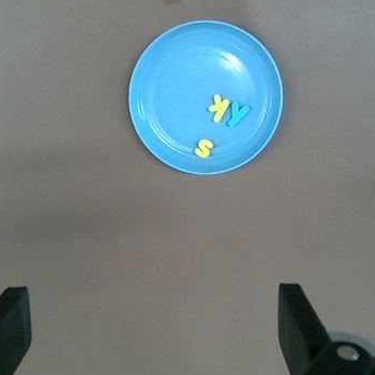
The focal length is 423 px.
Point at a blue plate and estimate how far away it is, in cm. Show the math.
Position in the image: (180, 86)
Opposite edges: (129, 98), (282, 98)
Size in pixels = 282 - 129 = 153 px
True size ≈ 19.8 cm
Depth = focal length × true size / size in pixels = 423 × 19.8 / 153 = 54.7 cm
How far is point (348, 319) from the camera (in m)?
0.61
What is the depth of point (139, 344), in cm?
62.1
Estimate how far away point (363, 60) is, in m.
0.55
